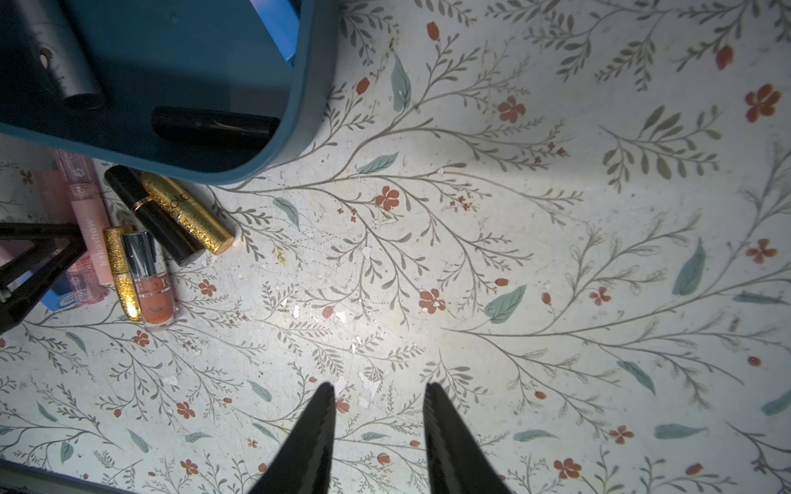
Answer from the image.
Question: If the photo were a map with north at the top, would the slim gold tube located at (119, 268) be north of the pink gloss tube located at (75, 165)?
Answer: No

Question: With pixel rows counted downward from the top edge, which has the smaller row number, the slim gold tube located at (119, 268) or the pink gloss tube located at (75, 165)?
Answer: The pink gloss tube

